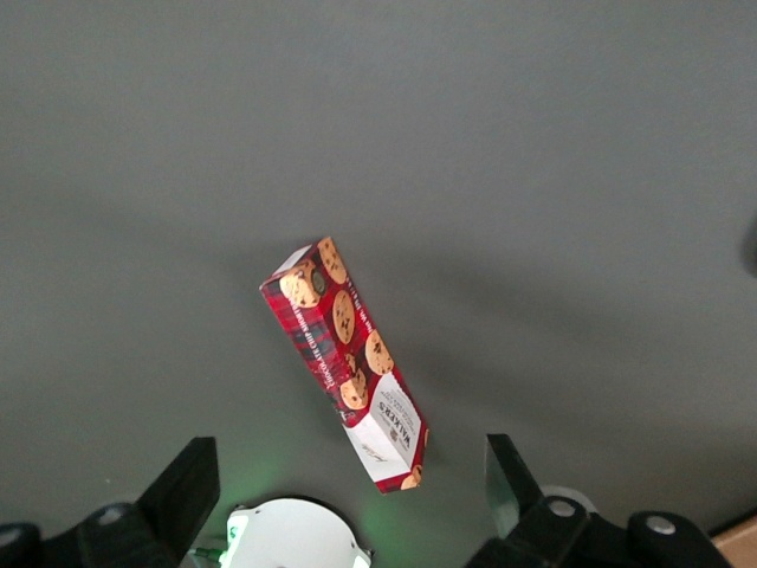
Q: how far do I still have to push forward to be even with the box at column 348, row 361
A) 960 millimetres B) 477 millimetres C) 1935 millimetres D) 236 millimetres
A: D
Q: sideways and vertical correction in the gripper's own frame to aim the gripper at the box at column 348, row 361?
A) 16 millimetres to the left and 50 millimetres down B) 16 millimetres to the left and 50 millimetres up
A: A
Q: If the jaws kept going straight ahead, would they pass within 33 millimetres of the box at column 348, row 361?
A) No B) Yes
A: A
